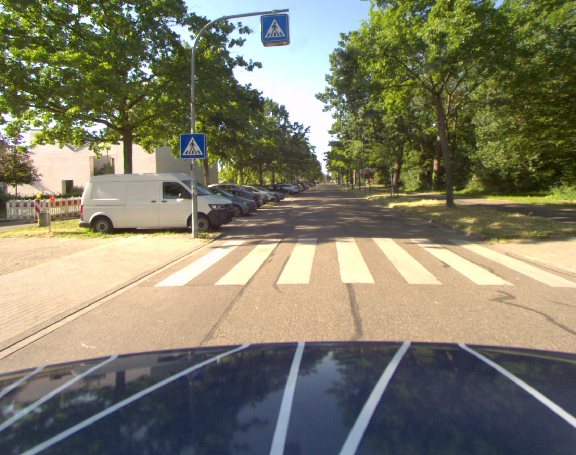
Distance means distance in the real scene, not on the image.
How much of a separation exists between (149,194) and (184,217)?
149 centimetres

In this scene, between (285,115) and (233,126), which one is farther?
(285,115)

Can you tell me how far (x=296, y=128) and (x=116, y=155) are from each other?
32200 millimetres

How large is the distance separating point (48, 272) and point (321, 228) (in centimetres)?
772

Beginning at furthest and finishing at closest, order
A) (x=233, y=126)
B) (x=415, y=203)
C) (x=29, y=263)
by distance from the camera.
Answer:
(x=233, y=126) > (x=415, y=203) > (x=29, y=263)

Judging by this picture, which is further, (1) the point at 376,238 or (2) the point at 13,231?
(2) the point at 13,231

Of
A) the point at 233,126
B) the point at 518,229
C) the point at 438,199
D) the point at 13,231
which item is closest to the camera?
the point at 518,229

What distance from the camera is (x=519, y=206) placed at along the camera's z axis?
15.0 metres

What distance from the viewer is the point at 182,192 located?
992 cm

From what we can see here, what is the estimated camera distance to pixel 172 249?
29.1 ft

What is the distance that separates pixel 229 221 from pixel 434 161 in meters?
30.9

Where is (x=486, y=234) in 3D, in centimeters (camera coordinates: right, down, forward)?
(566, 18, 869)

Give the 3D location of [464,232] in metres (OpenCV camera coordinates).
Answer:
(5.54, 0.14, 9.58)

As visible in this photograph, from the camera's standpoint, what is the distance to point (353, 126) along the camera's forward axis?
95.1ft

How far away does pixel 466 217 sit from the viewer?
1183cm

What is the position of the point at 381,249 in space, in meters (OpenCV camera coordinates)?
(2.32, 0.51, 7.71)

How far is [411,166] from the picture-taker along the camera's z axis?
118 ft

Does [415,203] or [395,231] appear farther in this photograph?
[415,203]

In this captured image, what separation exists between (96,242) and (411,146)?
34.4 meters

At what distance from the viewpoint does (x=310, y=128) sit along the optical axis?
5743 cm

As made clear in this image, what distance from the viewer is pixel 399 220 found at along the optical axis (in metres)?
13.5

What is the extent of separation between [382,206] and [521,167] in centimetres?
1172

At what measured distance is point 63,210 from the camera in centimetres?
2055
